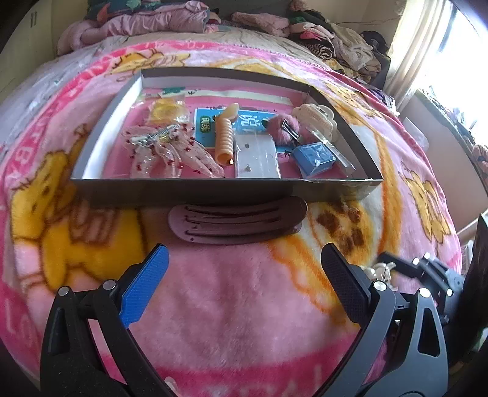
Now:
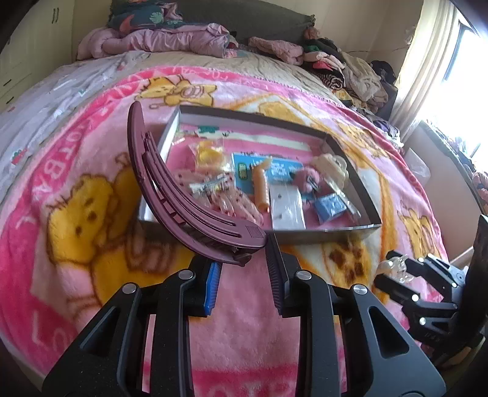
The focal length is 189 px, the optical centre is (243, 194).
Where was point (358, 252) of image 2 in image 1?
[355, 215]
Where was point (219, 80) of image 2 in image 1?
[194, 49]
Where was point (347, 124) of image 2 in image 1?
[337, 85]
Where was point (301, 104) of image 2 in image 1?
[284, 66]
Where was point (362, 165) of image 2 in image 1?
[354, 122]
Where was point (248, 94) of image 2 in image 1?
[224, 58]
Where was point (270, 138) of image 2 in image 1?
[243, 92]
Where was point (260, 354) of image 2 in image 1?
[223, 351]
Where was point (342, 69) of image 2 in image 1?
[331, 39]
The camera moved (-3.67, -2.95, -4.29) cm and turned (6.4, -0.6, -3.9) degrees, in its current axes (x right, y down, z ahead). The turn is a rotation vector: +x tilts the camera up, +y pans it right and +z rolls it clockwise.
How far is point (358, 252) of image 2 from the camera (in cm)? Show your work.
Same point in image 1: (355, 215)
Lens distortion: too large to triangulate
Depth ≈ 22.2 cm
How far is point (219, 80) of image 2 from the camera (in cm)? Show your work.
Same point in image 1: (194, 49)
Lens distortion: too large to triangulate
Depth ≈ 51.3 cm
